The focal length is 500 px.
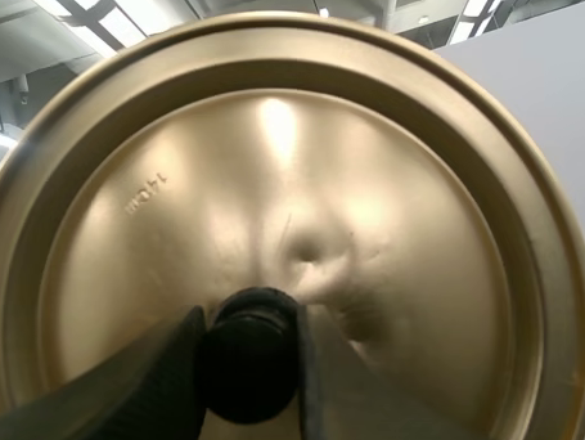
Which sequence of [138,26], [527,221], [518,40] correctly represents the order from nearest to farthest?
[527,221], [518,40], [138,26]

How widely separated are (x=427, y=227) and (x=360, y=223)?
2.2 centimetres

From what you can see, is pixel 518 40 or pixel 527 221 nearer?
pixel 527 221

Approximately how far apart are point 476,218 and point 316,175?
0.053m

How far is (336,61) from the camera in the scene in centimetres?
15.8

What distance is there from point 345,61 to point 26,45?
8.797 ft

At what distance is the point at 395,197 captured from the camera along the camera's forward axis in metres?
0.163

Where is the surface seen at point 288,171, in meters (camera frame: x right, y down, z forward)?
(-0.001, -0.016, 0.166)

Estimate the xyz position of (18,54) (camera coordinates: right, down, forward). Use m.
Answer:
(-1.337, -0.809, 2.430)

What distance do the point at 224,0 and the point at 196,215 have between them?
7.742ft

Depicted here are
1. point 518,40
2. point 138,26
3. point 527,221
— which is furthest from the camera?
point 138,26

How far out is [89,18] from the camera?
6.442ft

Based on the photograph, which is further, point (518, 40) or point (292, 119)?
point (518, 40)

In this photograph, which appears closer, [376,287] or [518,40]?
[376,287]

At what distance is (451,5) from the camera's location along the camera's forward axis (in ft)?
10.079

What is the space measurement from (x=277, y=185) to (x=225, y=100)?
34 mm

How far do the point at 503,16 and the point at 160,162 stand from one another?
14.170ft

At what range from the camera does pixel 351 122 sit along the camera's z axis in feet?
0.545

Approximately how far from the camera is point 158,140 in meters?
0.169

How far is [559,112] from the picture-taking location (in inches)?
14.05

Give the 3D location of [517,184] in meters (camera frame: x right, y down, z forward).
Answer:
(0.069, -0.011, 0.151)

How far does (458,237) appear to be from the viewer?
0.522 ft

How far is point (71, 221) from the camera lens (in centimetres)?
16.8
